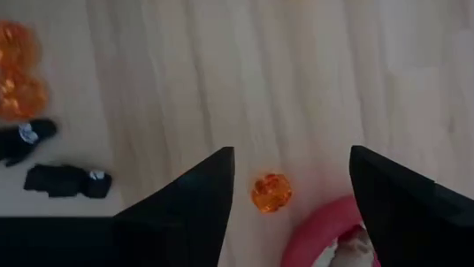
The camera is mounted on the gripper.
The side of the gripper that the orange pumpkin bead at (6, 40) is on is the left.
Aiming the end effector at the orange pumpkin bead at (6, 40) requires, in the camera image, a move up.
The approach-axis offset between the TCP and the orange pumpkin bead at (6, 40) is 40 millimetres.
